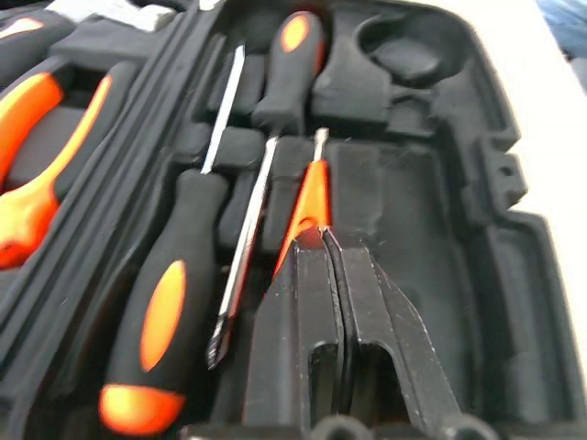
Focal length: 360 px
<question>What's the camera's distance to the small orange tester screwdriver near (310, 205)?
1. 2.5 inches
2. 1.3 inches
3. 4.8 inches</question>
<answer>3. 4.8 inches</answer>
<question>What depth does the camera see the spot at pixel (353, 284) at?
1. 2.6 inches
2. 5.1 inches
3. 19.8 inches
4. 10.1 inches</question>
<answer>1. 2.6 inches</answer>
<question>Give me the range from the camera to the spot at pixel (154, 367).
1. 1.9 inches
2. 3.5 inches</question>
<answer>2. 3.5 inches</answer>
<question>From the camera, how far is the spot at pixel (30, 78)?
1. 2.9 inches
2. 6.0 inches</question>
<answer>2. 6.0 inches</answer>
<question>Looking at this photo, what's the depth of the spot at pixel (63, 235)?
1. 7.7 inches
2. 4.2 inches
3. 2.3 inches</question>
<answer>2. 4.2 inches</answer>
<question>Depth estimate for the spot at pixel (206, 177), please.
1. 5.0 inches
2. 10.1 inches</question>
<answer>1. 5.0 inches</answer>
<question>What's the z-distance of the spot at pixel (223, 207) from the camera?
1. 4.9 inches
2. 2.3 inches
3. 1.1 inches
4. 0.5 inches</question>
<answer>1. 4.9 inches</answer>
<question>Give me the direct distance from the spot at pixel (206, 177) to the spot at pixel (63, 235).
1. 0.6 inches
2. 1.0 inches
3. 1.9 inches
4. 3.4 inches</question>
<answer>3. 1.9 inches</answer>
